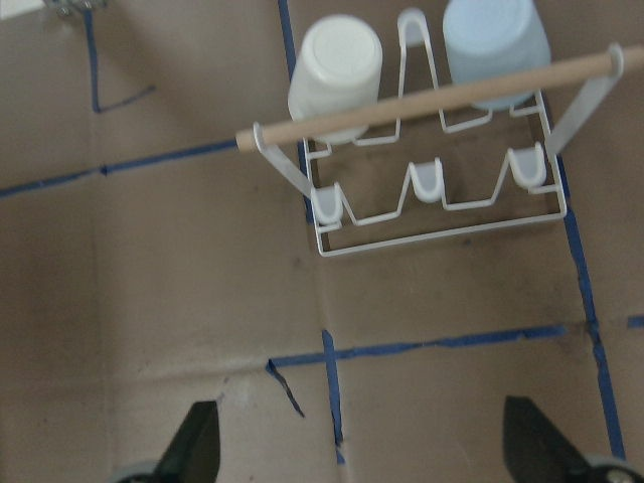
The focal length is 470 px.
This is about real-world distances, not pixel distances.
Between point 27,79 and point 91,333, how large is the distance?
30.4cm

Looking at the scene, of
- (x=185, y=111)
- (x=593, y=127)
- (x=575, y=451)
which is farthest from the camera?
(x=185, y=111)

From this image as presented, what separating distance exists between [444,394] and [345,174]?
227 mm

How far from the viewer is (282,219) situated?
18.54 inches

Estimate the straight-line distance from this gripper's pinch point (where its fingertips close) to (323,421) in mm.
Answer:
314

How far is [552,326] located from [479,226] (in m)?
0.109

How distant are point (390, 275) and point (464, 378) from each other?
0.378ft

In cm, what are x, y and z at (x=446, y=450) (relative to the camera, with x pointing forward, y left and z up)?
(42.8, -11.2, -19.1)

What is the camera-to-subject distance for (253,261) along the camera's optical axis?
1.557 ft

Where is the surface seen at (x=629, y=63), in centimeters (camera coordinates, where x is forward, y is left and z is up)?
(30.5, -20.0, 11.7)

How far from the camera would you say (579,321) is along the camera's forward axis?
0.412m

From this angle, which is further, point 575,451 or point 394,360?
point 394,360

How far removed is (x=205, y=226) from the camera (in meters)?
0.487

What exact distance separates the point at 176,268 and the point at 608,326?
41.3cm

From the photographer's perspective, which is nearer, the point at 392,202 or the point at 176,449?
the point at 176,449

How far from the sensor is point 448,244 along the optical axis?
0.438 m

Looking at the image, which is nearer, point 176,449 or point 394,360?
point 176,449

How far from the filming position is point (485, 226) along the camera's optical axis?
0.431 meters

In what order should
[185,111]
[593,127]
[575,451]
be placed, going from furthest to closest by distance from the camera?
[185,111] → [593,127] → [575,451]

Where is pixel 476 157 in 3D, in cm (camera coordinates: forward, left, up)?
(43.6, -14.2, 7.8)

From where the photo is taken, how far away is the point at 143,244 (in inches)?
19.67

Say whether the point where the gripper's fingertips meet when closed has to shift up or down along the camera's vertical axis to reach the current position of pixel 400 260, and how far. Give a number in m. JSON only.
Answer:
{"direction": "up", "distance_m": 0.040}

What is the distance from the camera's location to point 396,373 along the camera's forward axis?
440 millimetres

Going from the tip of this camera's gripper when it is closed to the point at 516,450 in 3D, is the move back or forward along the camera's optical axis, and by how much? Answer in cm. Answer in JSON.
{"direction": "back", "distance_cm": 2.5}

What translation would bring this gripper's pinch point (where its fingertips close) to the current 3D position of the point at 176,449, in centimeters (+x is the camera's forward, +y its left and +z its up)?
(-4.4, 4.9, 0.6)

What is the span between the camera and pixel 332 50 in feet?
1.147

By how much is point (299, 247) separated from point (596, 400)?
300mm
